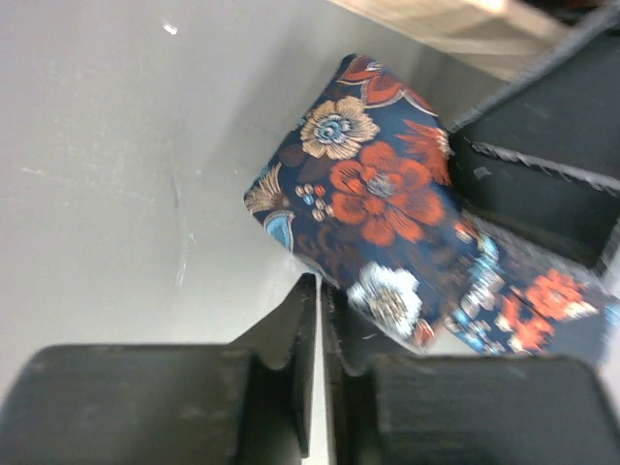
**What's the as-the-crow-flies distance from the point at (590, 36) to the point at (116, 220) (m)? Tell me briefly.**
They're about 0.169 m apart.

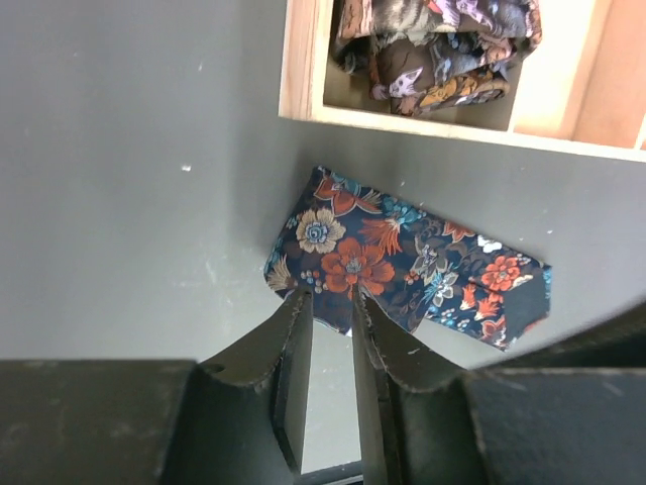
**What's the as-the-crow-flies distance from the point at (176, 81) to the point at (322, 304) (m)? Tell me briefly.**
They're about 0.128 m apart.

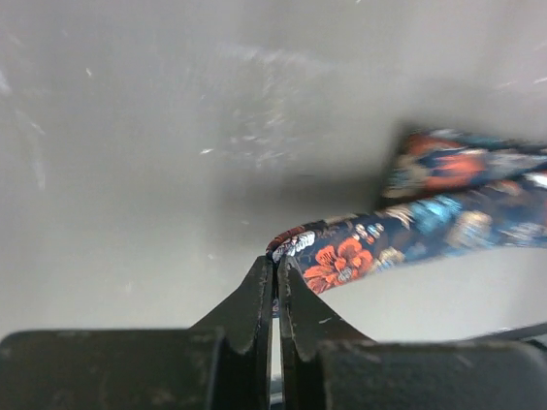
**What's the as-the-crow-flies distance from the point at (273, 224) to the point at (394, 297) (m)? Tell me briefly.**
They're about 0.110 m apart.

